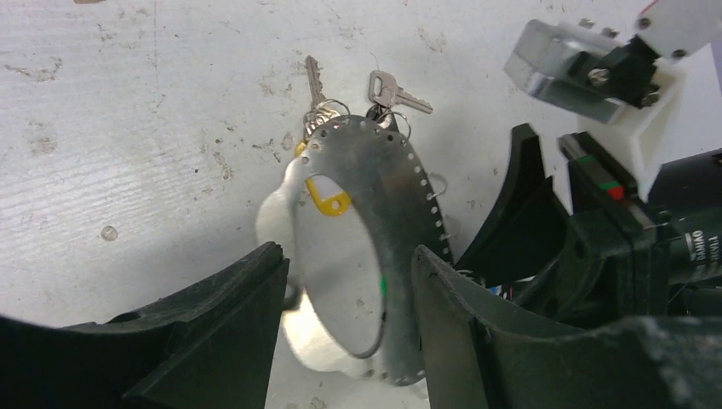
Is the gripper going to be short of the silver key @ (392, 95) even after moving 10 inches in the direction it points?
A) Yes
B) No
B
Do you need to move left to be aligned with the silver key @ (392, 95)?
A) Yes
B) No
B
